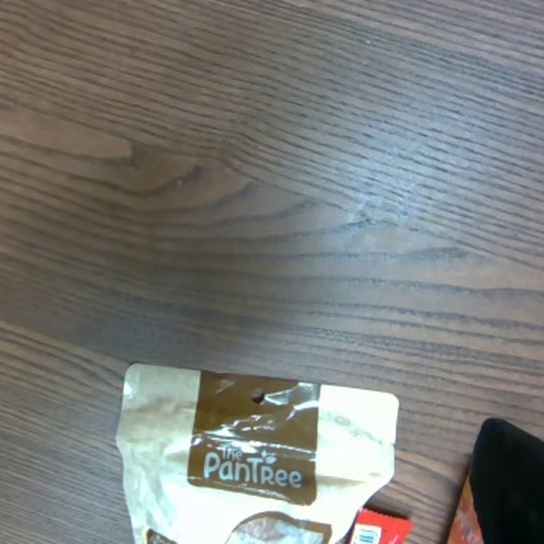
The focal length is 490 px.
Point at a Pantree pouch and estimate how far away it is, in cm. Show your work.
Pixel: (257, 454)
Endpoints: (121, 452), (388, 480)
Span in the image = sqrt((388 - 121)**2 + (480 - 452)**2) = 268 px
True span ~ 15.3 cm
Distance = focal length * true span / span in the image = 490 * 15.3 / 268 = 28.0 cm
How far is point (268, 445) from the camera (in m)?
0.272
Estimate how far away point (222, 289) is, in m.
0.277
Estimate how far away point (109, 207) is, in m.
0.275
